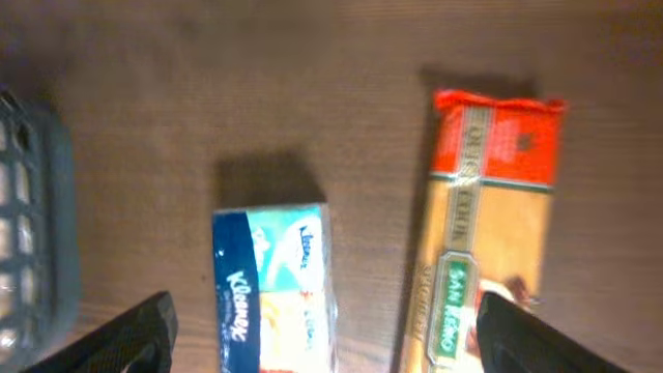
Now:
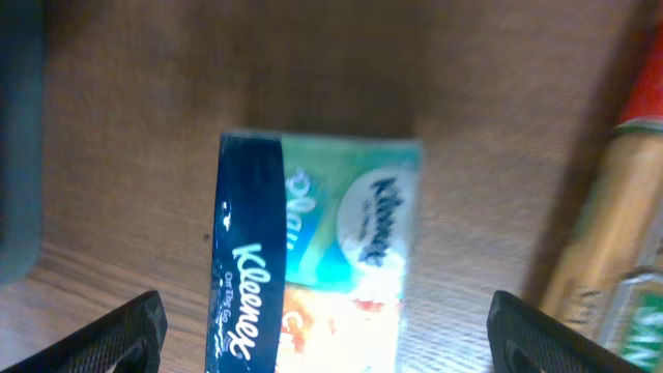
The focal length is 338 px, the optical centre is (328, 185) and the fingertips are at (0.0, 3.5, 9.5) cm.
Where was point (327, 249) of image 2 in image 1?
[279, 268]
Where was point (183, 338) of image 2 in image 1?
[197, 351]
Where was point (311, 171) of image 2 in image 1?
[264, 227]
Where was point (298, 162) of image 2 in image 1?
[257, 223]
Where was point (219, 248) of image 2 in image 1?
[218, 278]
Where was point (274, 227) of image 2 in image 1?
[248, 260]
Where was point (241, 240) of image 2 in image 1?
[230, 271]
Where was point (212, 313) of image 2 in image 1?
[221, 317]
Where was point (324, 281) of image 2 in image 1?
[280, 286]
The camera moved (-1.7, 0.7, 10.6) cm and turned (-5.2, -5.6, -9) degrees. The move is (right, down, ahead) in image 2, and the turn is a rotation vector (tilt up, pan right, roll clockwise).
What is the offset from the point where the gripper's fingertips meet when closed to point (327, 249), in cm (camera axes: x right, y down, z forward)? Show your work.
Same point in image 1: (279, 268)
Lens distortion: small, but the parallax is too slight for a reliable depth
Estimated depth ≈ 11.7 cm
Right of the camera = (x - centre x) × depth / focal length = (327 - 328) × 11.7 / 338 = 0.0 cm
Down from the camera = (y - centre y) × depth / focal length = (249 - 185) × 11.7 / 338 = 2.2 cm
Offset = (right, down, depth) - fingertips = (0.0, 2.2, 11.7) - (0.0, 3.5, 9.5) = (0.0, -1.3, 2.2) cm
If I closed now, would that point be between the fingertips? no
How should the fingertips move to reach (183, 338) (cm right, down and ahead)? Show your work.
Same point in image 1: (197, 351)
Lens distortion: small
With the camera's turn undone = (197, 351) rotated by (5.2, 5.6, 9) degrees = (217, 292)
Disparity in y = 292 - 338 = -46 px
Pixels from centre = 292 - 185 = 107 px
Depth = (focal length × move down - pixels from centre × move ahead) / disparity = (338 × 0.7 - 107 × 10.6) / (-46) = (236.6 - 1134.2) / (-46) = -897.6 / (-46) = 19.5 cm
Right of the camera = (x - centre x) × depth / focal length = (183 - 328) × 19.5 / 338 = -8.4 cm
Down from the camera = (y - centre y) × depth / focal length = (338 - 185) × 19.5 / 338 = 8.8 cm
Offset = (right, down, depth) - fingertips = (-8.4, 8.8, 19.5) - (0.0, 3.5, 9.5) = (-8.4, 5.3, 10.0) cm
If I closed now, would that point be between the fingertips? no
